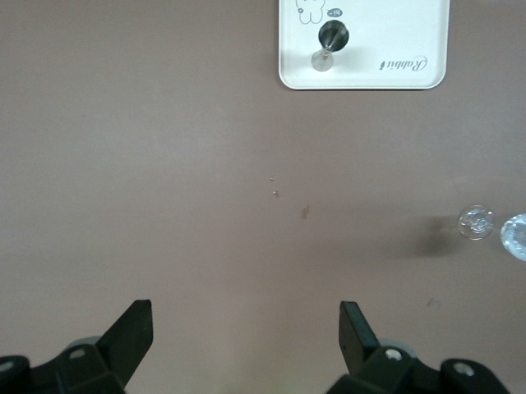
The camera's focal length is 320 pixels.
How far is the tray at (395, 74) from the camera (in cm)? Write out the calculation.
Actual size ≈ 31.2 cm
Edge pixels: (279, 45), (446, 45)
Size in pixels = 446 - 279 = 167 px
Distance = focal length · actual size / size in pixels = 320 · 31.2 / 167 = 59.8 cm
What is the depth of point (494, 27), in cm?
58.3
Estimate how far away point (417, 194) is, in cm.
62.0
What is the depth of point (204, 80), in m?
0.606
